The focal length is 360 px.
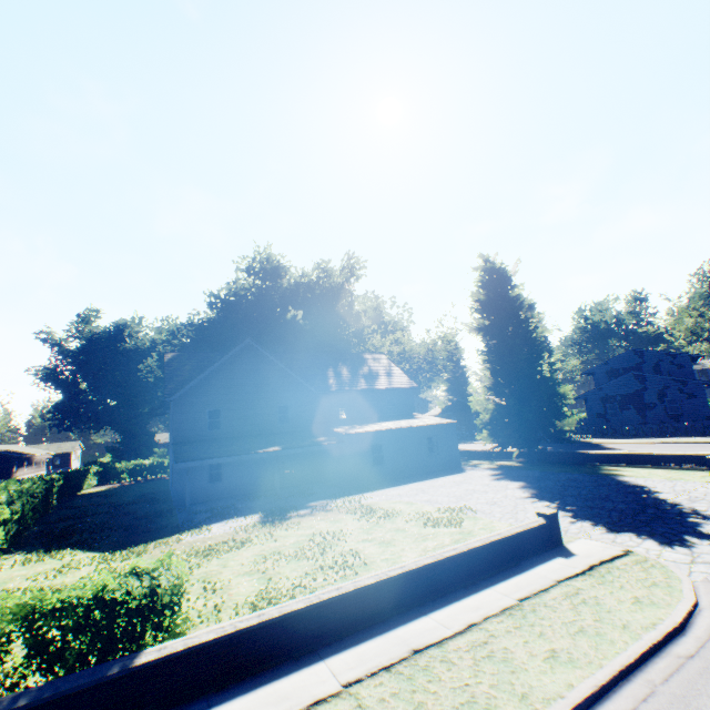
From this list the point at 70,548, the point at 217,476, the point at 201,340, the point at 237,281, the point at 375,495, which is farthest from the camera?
the point at 237,281

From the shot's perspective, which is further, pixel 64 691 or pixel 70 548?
pixel 70 548

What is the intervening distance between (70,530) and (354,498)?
588 inches

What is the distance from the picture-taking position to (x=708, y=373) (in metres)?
79.4

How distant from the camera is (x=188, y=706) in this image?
528cm

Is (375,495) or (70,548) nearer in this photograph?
(70,548)

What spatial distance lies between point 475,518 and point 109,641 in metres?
11.7

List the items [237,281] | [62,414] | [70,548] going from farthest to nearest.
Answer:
1. [62,414]
2. [237,281]
3. [70,548]

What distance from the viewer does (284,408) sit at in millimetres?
27953

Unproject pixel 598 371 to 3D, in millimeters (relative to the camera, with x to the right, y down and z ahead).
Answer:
(33418, 2208, 48719)

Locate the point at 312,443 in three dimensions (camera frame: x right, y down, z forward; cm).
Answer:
(-279, 576, 2317)

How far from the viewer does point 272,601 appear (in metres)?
8.42

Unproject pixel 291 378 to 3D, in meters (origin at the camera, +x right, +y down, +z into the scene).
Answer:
(-5.10, 1.91, 28.38)

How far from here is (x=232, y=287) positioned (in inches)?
1898

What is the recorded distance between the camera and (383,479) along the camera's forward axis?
24.7 meters

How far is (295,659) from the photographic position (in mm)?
6105

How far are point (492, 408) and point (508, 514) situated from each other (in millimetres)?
11598

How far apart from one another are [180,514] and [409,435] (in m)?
15.7

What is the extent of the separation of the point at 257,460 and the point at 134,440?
163 ft

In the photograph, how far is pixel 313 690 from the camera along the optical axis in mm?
5336

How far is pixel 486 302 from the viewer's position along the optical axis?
26.1m

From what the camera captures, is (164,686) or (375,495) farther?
(375,495)

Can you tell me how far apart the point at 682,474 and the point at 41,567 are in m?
27.9
